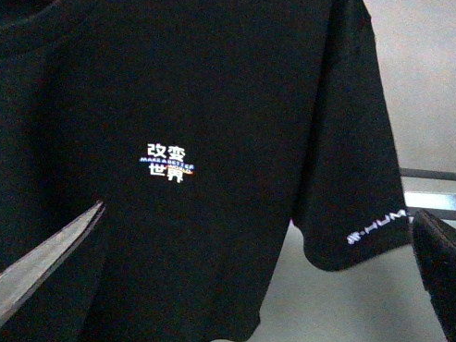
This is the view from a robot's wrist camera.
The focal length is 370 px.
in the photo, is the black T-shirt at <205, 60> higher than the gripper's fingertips Yes.
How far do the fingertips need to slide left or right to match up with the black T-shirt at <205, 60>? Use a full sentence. Relative to the jaws, the side-to-side position of the black T-shirt at <205, 60> is 2.3 centimetres left.
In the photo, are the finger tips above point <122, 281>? Yes.
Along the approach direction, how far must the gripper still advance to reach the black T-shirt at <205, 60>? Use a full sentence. The forward offset of the black T-shirt at <205, 60> from the gripper's fingertips along the approach axis is 18.6 centimetres.
